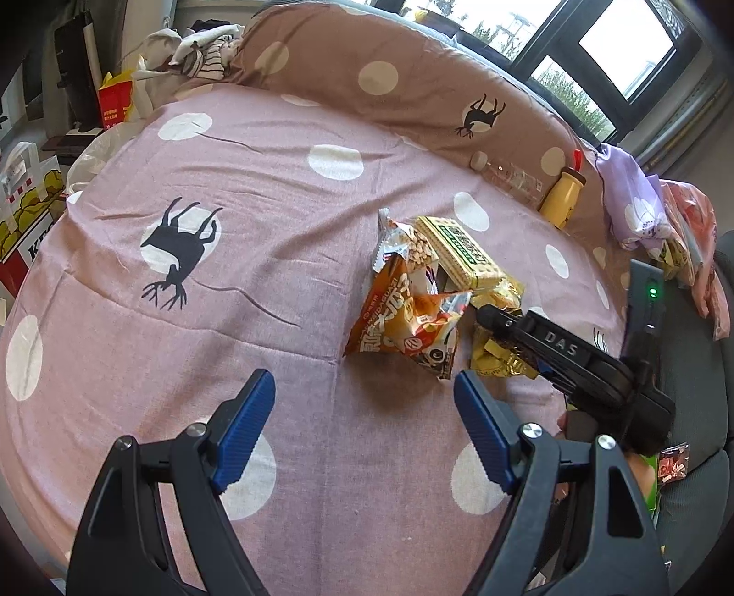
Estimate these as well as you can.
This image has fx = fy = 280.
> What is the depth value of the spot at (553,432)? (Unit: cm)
Estimated at 23.8 cm.
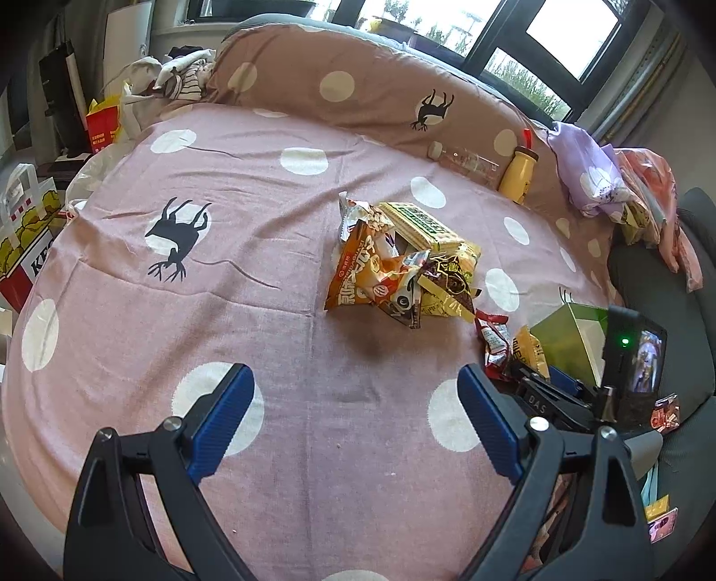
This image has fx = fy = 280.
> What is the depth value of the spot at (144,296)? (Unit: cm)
Estimated at 17.6 cm.
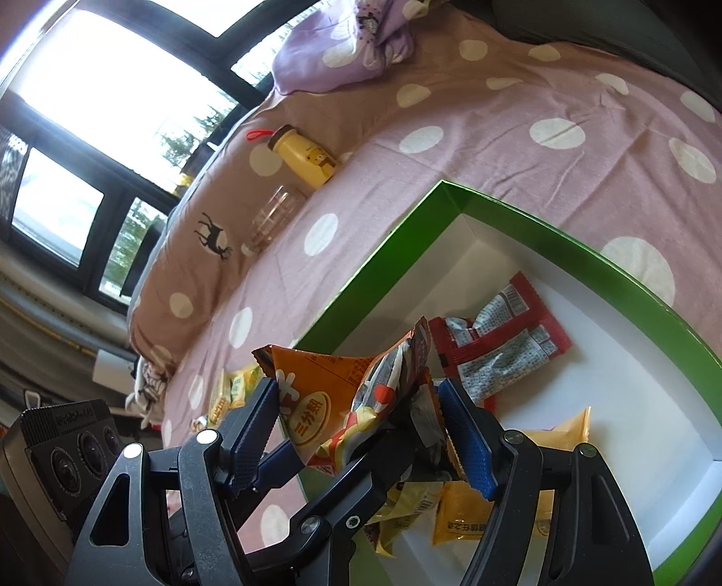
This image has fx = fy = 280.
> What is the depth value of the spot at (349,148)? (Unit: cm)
Estimated at 45.5 cm.
